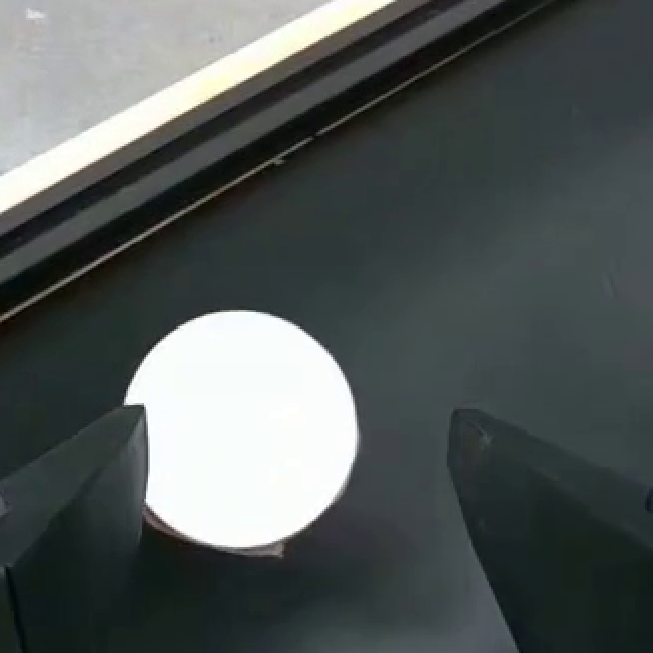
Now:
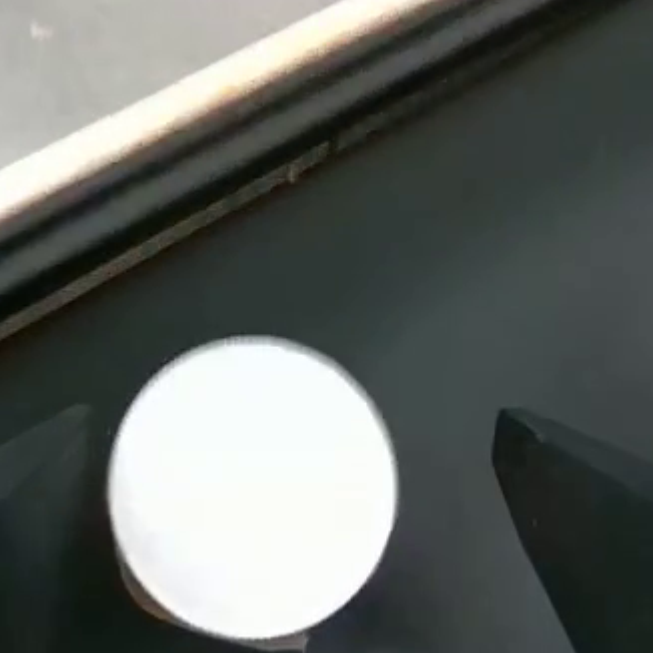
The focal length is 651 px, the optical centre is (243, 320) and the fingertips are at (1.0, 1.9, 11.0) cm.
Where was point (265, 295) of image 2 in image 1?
[254, 271]
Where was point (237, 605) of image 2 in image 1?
[225, 520]
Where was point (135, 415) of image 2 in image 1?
[137, 380]
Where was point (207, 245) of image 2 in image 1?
[199, 226]
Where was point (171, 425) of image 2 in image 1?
[172, 384]
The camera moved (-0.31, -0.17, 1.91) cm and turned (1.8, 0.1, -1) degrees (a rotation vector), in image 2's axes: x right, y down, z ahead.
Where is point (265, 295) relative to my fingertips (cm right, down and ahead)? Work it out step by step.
Match in image 1: (254, 271)
Lens distortion: small, but the parallax is too slight for a reliable depth
Estimated depth ≈ 18.2 cm
Right of the camera = (x - centre x) · depth / focal length = (265 - 243) · 18.2 / 651 = 0.6 cm
Down from the camera = (y - centre y) · depth / focal length = (295 - 320) · 18.2 / 651 = -0.7 cm
From the fingertips = (right, down, depth) - fingertips = (0.6, -0.7, 18.2) - (1.0, 1.9, 11.0) = (-0.4, -2.6, 7.2) cm
Between the fingers? no
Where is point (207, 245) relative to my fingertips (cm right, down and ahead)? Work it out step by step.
Match in image 1: (199, 226)
Lens distortion: small
Without the rotation = (199, 226) rotated by (-1.8, -0.1, 1) degrees = (200, 246)
Disparity in x = 200 - 207 = -7 px, too small to triangulate
Estimated depth ≈ 18.6 cm
Right of the camera = (x - centre x) · depth / focal length = (207 - 243) · 18.6 / 651 = -1.0 cm
Down from the camera = (y - centre y) · depth / focal length = (245 - 320) · 18.6 / 651 = -2.1 cm
From the fingertips = (right, down, depth) - fingertips = (-1.0, -2.1, 18.6) - (1.0, 1.9, 11.0) = (-2.0, -4.0, 7.6) cm
Between the fingers? no
